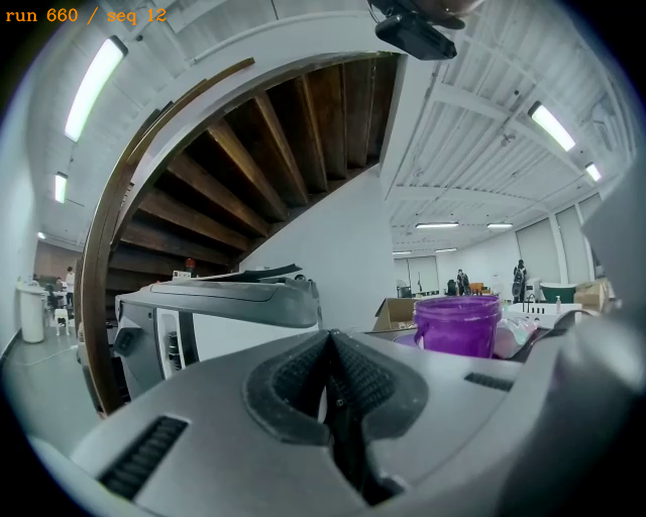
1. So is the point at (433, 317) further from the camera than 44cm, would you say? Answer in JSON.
{"answer": false}
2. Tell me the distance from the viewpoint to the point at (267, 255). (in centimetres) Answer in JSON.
{"answer_cm": 161.7}
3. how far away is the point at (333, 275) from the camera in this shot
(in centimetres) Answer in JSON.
{"answer_cm": 159.1}
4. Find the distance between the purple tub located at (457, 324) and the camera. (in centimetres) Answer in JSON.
{"answer_cm": 17.2}
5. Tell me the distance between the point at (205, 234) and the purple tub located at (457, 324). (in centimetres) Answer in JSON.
{"answer_cm": 144.5}
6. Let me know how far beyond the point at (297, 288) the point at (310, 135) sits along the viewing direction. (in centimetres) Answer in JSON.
{"answer_cm": 49.8}
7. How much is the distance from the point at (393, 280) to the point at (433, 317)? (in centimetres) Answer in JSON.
{"answer_cm": 151.4}
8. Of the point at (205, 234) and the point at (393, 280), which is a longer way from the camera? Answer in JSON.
{"answer": "point at (393, 280)"}
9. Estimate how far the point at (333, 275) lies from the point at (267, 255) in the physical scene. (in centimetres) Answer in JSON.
{"answer_cm": 74.8}
